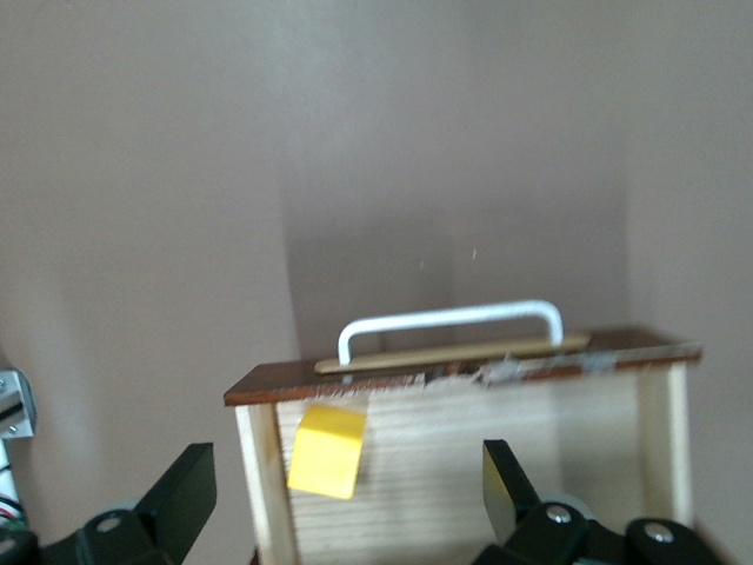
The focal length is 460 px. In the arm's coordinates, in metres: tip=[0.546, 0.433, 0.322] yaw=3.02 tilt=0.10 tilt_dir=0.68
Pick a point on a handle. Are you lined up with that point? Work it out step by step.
Handle: pixel (526, 308)
Where the gripper would land: (379, 320)
Offset right in the image ~ 0.107 m
Offset up in the image ~ 0.009 m
Image right, in the arm's axes = (cos(yaw), sin(yaw)) = (cos(3.02), sin(3.02)) = (-0.993, 0.121)
Image up, in the arm's axes = (-sin(yaw), cos(yaw)) = (-0.121, -0.993)
Move = offset right * image right + offset up * image up = 0.107 * (-0.993, 0.121) + 0.009 * (-0.121, -0.993) = (-0.107, 0.004) m
New position = tip + move = (0.546, 0.433) + (-0.107, 0.004) = (0.439, 0.437) m
Distance to move = sqrt((-0.107)**2 + 0.004**2) = 0.107 m
Lined up (within 0.02 m)? 0.107 >= 0.02, so no
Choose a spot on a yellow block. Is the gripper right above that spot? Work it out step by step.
Yellow block: pixel (327, 444)
Where the gripper would land: (379, 320)
Offset right in the image ~ -0.038 m
Offset up in the image ~ -0.088 m
Image right, in the arm's axes = (cos(yaw), sin(yaw)) = (cos(3.02), sin(3.02)) = (-0.993, 0.121)
Image up, in the arm's axes = (-sin(yaw), cos(yaw)) = (-0.121, -0.993)
Move = offset right * image right + offset up * image up = -0.038 * (-0.993, 0.121) + (-0.088) * (-0.121, -0.993) = (0.048, 0.083) m
New position = tip + move = (0.546, 0.433) + (0.048, 0.083) = (0.594, 0.516) m
Distance to move = sqrt(0.048**2 + 0.083**2) = 0.096 m
Lined up (within 0.02 m)? 0.096 >= 0.02, so no
